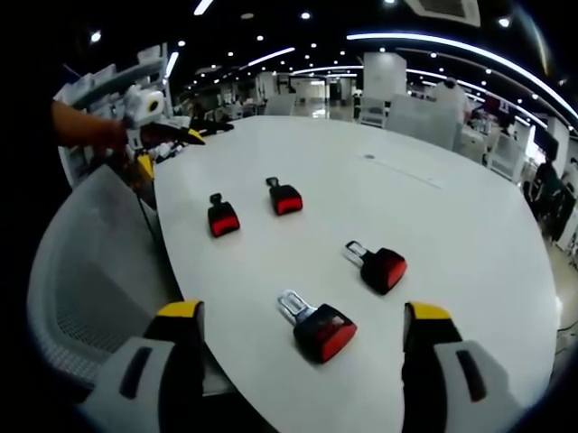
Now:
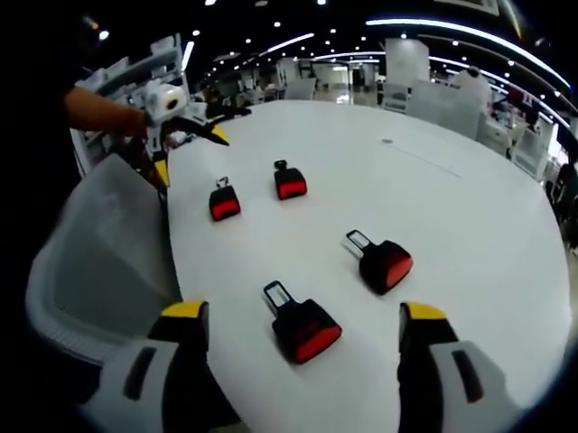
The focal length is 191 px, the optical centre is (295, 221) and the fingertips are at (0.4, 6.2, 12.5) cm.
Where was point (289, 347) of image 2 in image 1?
[311, 349]
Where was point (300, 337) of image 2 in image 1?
[323, 337]
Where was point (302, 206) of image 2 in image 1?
[299, 220]
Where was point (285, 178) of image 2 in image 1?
[282, 194]
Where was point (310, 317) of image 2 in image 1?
[327, 320]
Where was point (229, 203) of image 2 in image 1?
[229, 219]
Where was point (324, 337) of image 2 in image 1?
[343, 336]
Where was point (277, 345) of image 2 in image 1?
[298, 348]
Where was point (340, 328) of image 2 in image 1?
[355, 326]
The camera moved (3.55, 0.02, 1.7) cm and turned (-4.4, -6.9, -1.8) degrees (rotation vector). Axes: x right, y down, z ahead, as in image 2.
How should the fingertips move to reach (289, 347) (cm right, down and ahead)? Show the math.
Match in image 1: (311, 349)
Lens distortion: too large to triangulate
Depth ~ 13.4 cm
Right of the camera ~ -0.5 cm
Down from the camera ~ 10.6 cm
Offset = (right, down, depth) - fingertips = (-0.5, 10.6, 13.4) - (0.4, 6.2, 12.5) = (-0.9, 4.4, 0.9) cm
Between the fingers? no
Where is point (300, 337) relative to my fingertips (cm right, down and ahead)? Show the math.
Match in image 1: (323, 337)
Lens distortion: significant, but it mostly cancels in the depth
Corrected for the turn = (323, 337) rotated by (4.4, 6.9, 1.8) degrees = (342, 321)
Disparity in x = 342 - 300 = 42 px
Pixels from centre = 342 - 295 = 47 px
Depth = (focal length * move right - pixels from centre * move ahead) / disparity = (191 * 3.55 - 47 * 1.7) / 42 = (678.05 - 79.9) / 42 = 598.15 / 42 = 14.2 cm
Right of the camera ~ 0.5 cm
Down from the camera ~ 10.0 cm
Offset = (right, down, depth) - fingertips = (0.5, 10.0, 14.2) - (0.4, 6.2, 12.5) = (0.1, 3.8, 1.7) cm
Between the fingers? no
